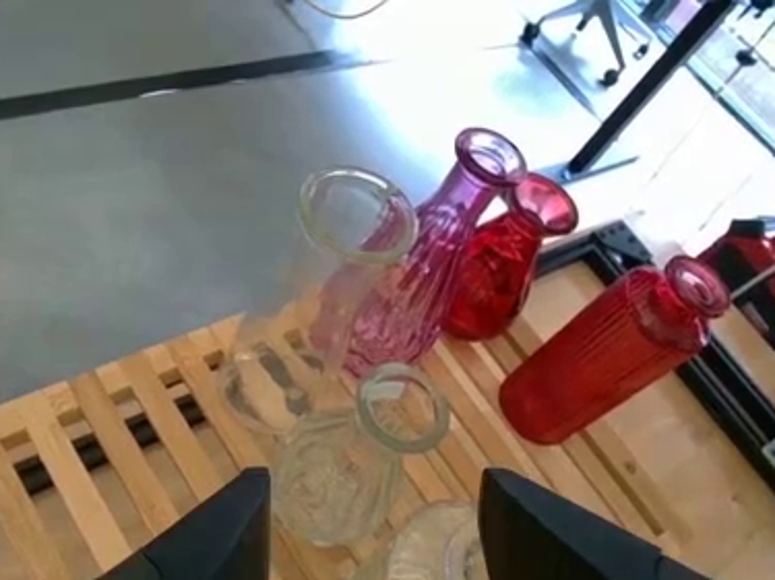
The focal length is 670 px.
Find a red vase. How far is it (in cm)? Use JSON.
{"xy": [497, 271], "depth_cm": 38.8}
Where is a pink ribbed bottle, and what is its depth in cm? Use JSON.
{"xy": [404, 308], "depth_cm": 35.4}
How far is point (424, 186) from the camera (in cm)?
221.1
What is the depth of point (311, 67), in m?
2.32
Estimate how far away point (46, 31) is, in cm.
197.7
